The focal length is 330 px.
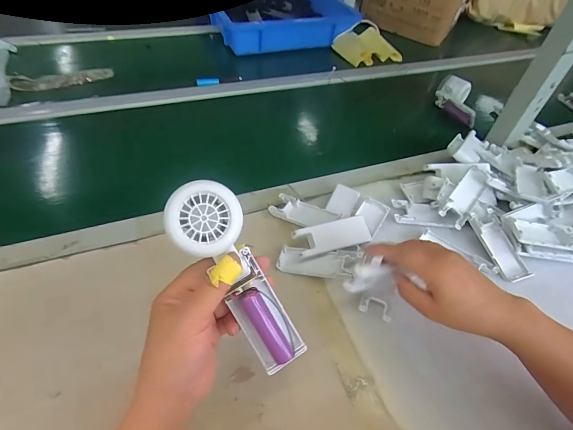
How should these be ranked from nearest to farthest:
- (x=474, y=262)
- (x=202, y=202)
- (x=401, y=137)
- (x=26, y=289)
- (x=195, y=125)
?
(x=202, y=202), (x=26, y=289), (x=474, y=262), (x=195, y=125), (x=401, y=137)

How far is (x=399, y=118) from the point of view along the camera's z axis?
3.926ft

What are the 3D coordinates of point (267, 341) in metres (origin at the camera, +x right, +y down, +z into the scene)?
(-0.016, 0.105, 0.274)

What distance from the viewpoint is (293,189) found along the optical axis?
0.531 metres

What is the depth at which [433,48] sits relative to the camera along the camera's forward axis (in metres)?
1.027

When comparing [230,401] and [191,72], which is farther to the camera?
[191,72]

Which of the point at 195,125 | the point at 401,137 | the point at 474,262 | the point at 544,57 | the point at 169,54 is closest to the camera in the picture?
the point at 474,262

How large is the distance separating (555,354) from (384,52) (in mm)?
820

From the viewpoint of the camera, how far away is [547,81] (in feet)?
1.753

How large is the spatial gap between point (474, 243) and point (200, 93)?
62.0cm

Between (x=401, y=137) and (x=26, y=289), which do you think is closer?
(x=26, y=289)

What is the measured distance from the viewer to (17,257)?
0.413 meters

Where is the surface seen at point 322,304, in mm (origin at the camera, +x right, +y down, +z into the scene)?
(44, 110, 409)

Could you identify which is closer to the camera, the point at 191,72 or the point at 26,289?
the point at 26,289

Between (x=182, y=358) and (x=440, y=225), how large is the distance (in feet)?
1.365

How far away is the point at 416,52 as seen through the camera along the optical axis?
3.422ft

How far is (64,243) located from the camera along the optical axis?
437 millimetres

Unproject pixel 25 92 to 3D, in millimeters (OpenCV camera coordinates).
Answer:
(-533, -249, 677)

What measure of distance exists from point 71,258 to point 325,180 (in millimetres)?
376

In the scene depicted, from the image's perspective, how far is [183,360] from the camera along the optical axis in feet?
0.740

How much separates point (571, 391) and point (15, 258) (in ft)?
1.985

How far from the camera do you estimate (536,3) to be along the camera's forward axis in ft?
3.411
